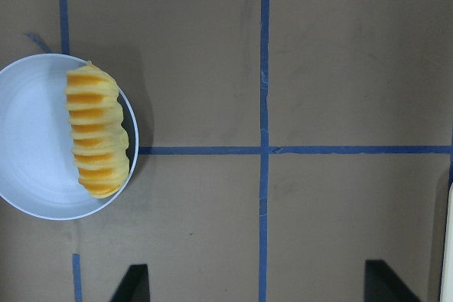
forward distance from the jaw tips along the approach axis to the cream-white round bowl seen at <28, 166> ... 293 millimetres
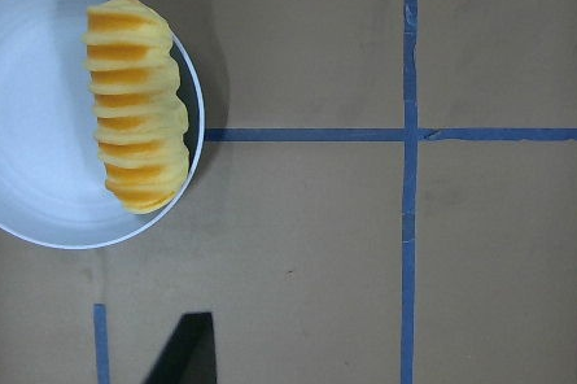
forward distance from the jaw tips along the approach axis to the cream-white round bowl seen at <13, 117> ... 305 millimetres
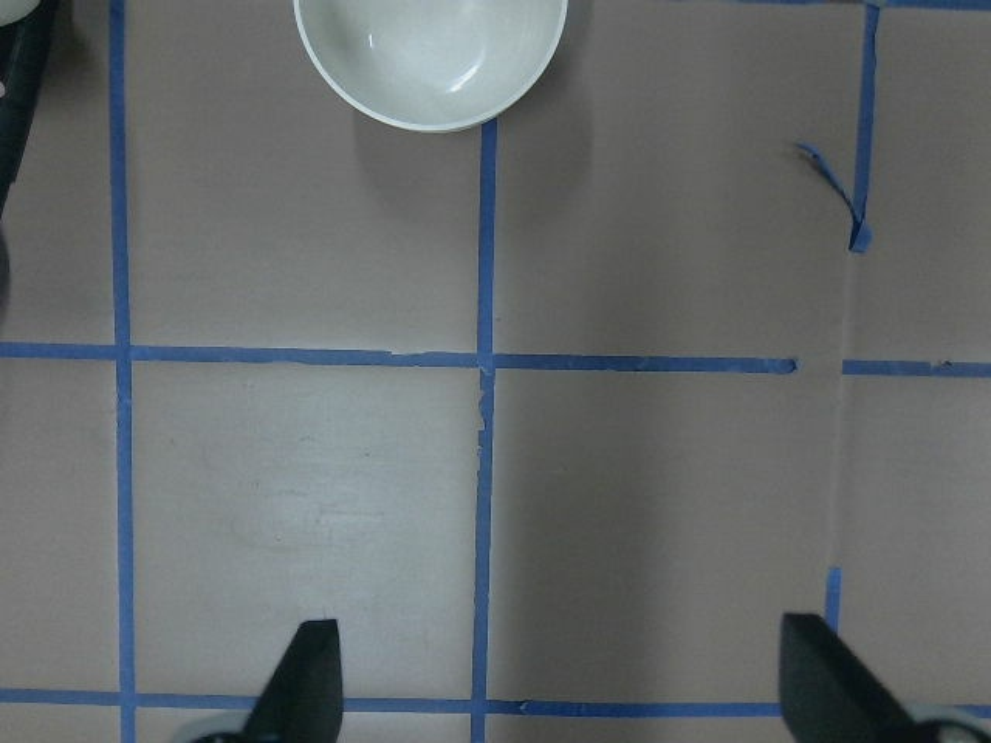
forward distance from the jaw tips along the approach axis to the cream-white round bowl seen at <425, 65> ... 323 millimetres
